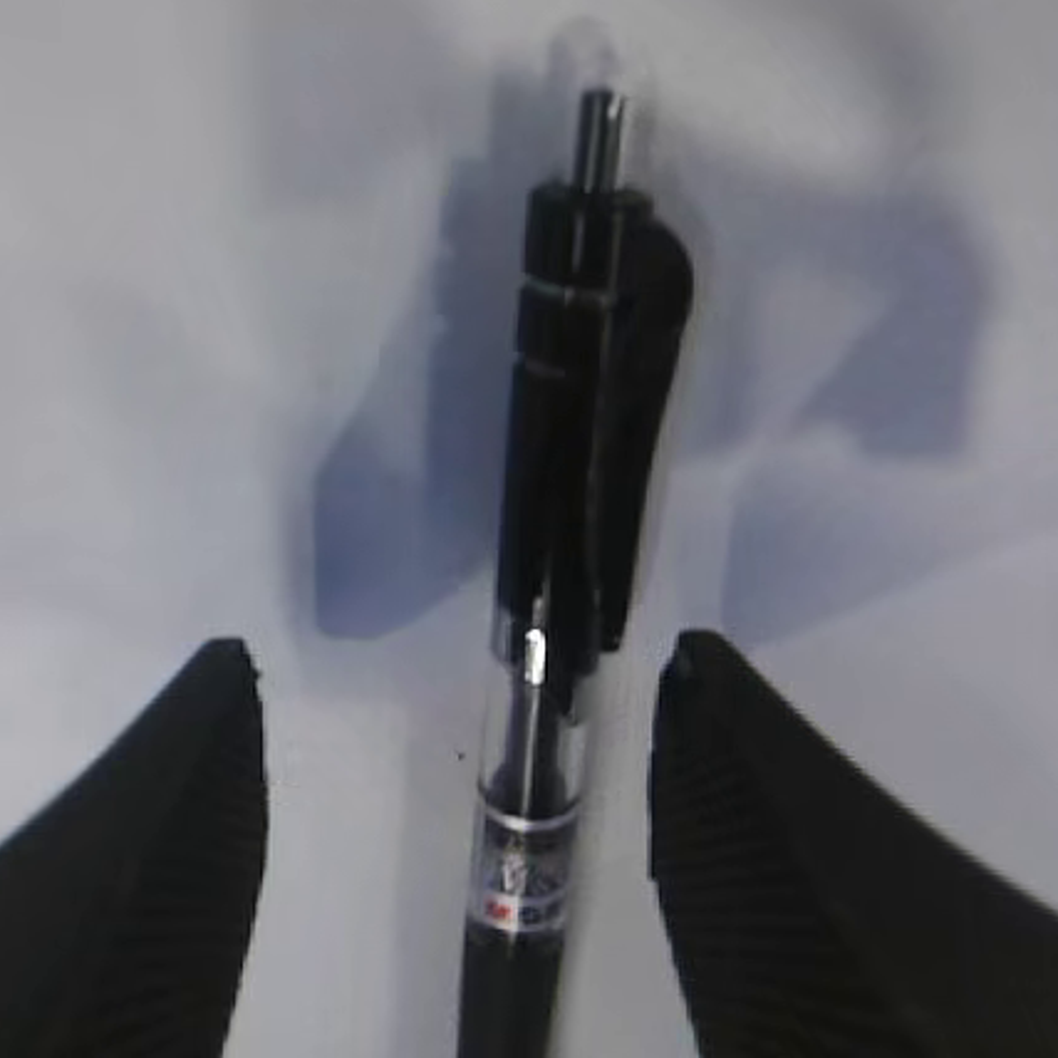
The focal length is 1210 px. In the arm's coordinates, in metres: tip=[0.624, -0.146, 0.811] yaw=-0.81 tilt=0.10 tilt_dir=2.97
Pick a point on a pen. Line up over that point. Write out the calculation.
Pen: at (563, 615)
Where the gripper would land: (458, 592)
Error right in the image ~ 0.011 m
Error up in the image ~ 0.005 m
Image right, in the arm's axes = (cos(yaw), sin(yaw)) = (cos(-0.81), sin(-0.81)) = (0.689, -0.724)
Image up, in the arm's axes = (-sin(yaw), cos(yaw)) = (0.724, 0.689)
Move = error right * image right + error up * image up = 0.011 * (0.689, -0.724) + 0.005 * (0.724, 0.689) = (0.011, -0.005) m
Target = tip + move = (0.624, -0.146) + (0.011, -0.005) = (0.635, -0.151) m
Distance to move = sqrt(0.011**2 + (-0.005)**2) = 0.012 m
Lined up before moving (within 0.02 m)? 0.012 < 0.02, so yes
